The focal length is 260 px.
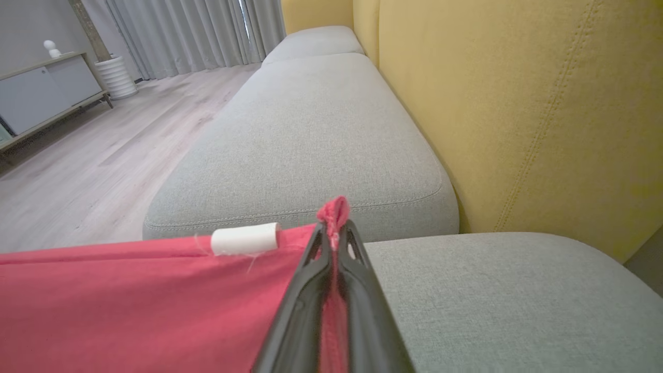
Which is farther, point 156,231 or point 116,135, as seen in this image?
point 116,135

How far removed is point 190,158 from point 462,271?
541mm

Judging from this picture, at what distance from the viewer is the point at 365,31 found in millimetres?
1351

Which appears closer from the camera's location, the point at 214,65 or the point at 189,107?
the point at 189,107

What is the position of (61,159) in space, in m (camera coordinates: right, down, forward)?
(-1.750, -0.315, 1.572)

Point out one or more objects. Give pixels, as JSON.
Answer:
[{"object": "white tag", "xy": [244, 238]}]

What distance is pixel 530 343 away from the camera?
19.2cm

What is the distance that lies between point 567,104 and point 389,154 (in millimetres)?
246

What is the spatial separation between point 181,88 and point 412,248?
10.089ft

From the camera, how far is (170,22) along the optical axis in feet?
9.186

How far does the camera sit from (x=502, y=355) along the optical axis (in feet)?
0.611

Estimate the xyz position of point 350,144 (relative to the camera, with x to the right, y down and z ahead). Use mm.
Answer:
(34, -121, 482)

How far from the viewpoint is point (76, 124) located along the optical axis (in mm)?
2127

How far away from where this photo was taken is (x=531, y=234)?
0.306 m

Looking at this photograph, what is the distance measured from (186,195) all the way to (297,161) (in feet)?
0.658

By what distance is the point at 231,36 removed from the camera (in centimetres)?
290.2

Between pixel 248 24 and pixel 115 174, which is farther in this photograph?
pixel 248 24

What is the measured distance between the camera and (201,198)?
0.429 m
